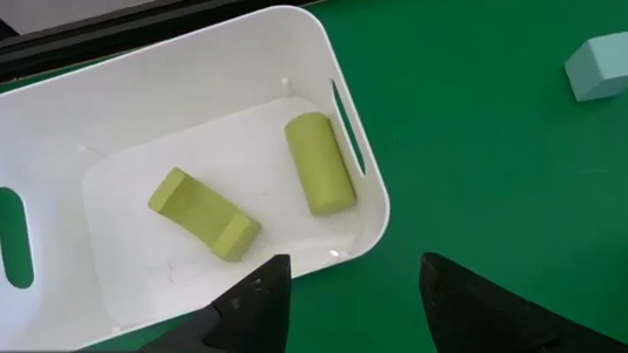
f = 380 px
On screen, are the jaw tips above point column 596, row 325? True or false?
True.
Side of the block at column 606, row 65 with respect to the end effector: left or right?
Right.
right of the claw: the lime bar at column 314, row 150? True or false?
False.
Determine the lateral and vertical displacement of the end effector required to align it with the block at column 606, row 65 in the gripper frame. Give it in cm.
Right: 17.0 centimetres, up: 5.9 centimetres.
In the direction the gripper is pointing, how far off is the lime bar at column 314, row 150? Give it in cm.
Roughly 13.9 centimetres.
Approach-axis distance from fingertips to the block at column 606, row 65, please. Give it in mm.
Roughly 156 millimetres.
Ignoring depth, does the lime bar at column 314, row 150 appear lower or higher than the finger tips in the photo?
Higher.
